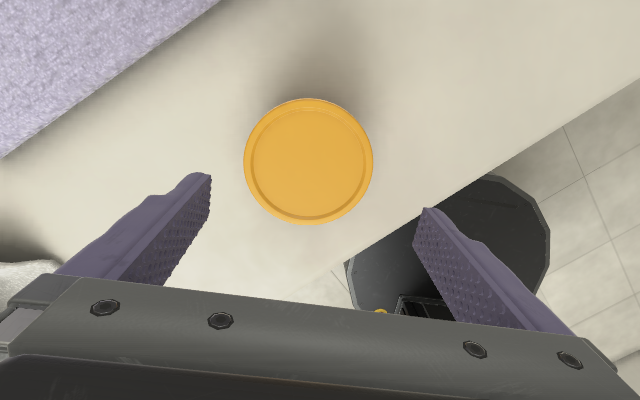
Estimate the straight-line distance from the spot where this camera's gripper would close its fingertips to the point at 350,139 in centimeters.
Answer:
7.4

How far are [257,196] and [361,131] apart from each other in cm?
8.5

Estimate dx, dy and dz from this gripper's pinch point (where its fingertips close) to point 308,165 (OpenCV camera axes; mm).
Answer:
(-6, -30, 58)

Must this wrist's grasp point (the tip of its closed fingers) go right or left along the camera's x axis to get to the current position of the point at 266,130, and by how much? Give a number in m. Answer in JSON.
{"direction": "left", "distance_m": 0.034}

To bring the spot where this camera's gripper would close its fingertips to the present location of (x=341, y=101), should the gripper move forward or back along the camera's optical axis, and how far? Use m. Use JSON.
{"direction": "forward", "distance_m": 0.119}

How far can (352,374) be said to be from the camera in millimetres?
59

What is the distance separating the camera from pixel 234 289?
0.371 metres

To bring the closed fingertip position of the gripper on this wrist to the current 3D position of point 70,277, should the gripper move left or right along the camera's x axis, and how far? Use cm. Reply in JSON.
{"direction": "left", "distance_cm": 5.8}

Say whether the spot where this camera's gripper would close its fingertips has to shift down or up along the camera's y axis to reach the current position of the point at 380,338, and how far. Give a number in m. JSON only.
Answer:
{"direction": "down", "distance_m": 0.021}

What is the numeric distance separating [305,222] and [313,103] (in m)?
0.085

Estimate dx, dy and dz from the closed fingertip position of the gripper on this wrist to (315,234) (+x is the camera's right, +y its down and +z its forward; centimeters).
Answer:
(-0.3, 2.8, 16.5)

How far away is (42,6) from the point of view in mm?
245

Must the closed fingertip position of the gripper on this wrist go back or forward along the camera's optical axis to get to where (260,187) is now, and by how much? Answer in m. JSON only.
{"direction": "forward", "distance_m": 0.062}

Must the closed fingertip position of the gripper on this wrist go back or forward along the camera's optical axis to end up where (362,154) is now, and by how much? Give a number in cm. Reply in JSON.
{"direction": "forward", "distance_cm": 5.7}

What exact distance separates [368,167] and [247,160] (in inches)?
3.29

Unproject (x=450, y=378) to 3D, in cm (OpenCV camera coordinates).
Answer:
(2.3, 3.2, 6.2)

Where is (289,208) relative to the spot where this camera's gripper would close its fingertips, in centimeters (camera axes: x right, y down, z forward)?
(-2.0, 0.0, 6.9)

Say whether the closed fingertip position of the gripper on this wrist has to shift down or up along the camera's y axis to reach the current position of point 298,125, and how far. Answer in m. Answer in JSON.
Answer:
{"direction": "up", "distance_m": 0.056}

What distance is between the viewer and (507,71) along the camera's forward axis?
30.1 centimetres

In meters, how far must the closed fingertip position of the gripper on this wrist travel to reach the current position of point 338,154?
0.069
